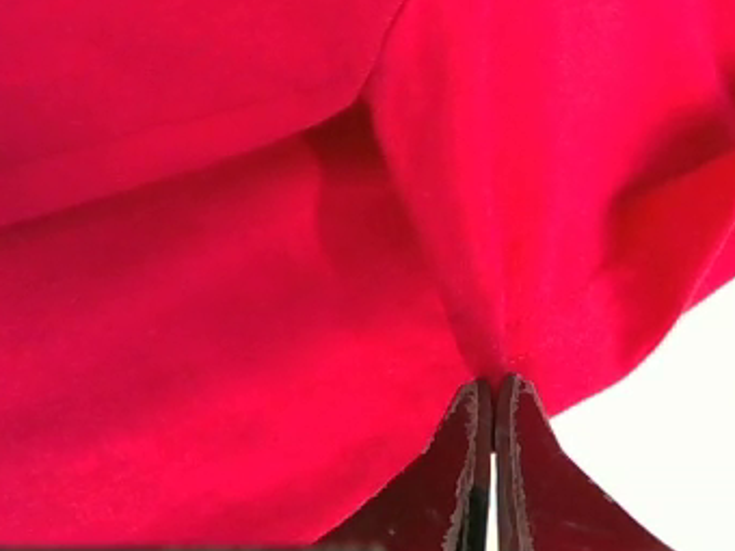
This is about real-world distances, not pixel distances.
| the spot at 163,212 → the spot at 340,381 length | 4.9 cm |
| depth reading for the spot at 163,212 | 15.1 cm |
| deeper object, the spot at 662,89 vs the spot at 33,173 | the spot at 662,89 |
| the spot at 340,381 depth value | 17.4 cm |
| the spot at 50,148 camera depth | 13.8 cm |
| real distance the spot at 50,148 to the spot at 662,89 | 13.3 cm |
| the spot at 418,262 distance from viewpoint | 17.4 cm |
